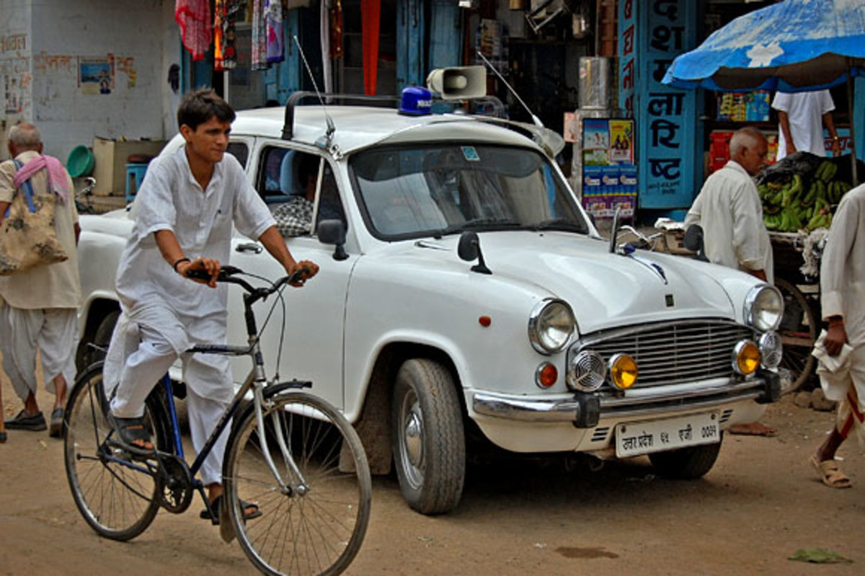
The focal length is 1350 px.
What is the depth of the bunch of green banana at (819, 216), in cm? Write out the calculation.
Edges: (820, 198), (809, 231)
Real size ≈ 23.2 cm
Apparent size = √((820 − 809)² + (231 − 198)²) = 35 px
Distance from the camera = focal length × real size / apparent size = 1350 × 23.2 / 35 = 894.9 cm
